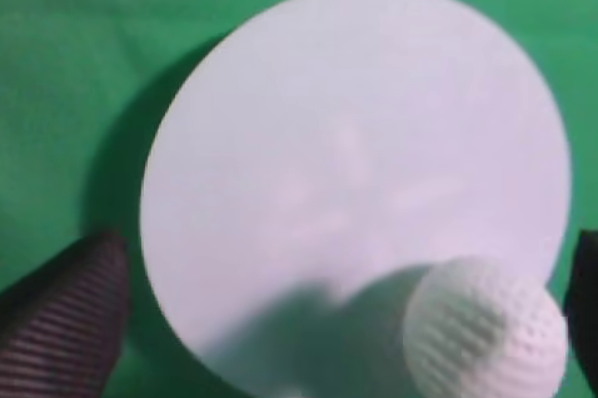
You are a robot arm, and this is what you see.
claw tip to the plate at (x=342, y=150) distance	50mm
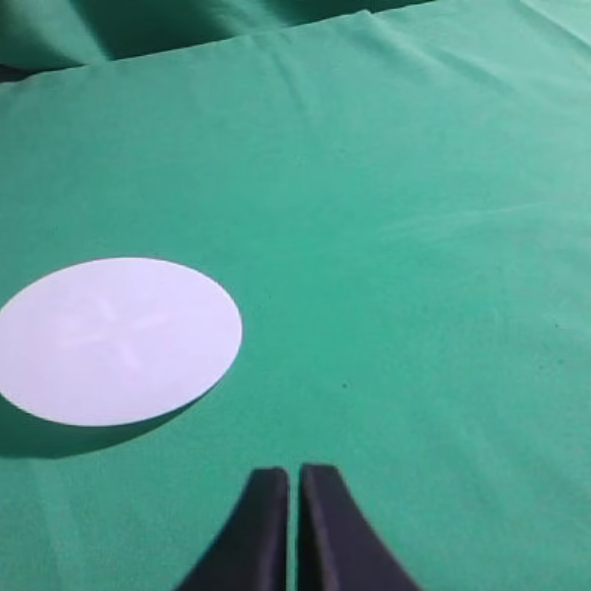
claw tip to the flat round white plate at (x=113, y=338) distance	239mm
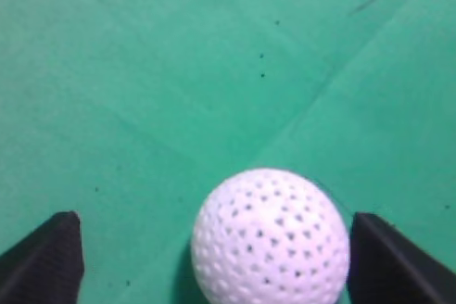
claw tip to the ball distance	23mm
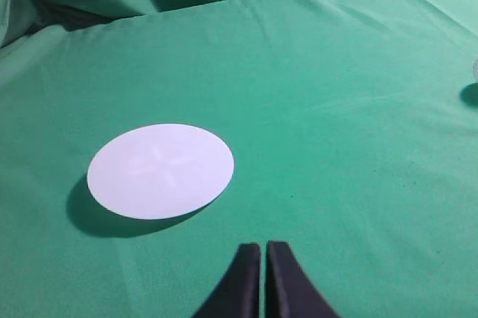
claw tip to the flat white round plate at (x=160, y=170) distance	237mm
